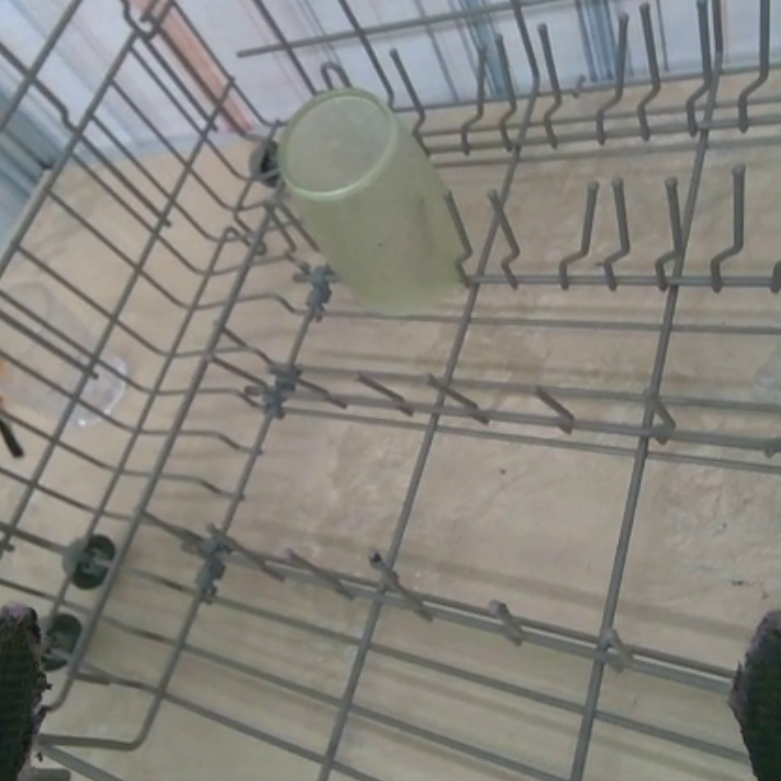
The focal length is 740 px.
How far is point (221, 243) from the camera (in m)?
0.578
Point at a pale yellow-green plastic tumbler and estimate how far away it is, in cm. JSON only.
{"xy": [369, 195], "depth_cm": 33.0}
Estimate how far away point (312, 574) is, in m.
0.420
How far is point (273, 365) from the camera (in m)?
0.488
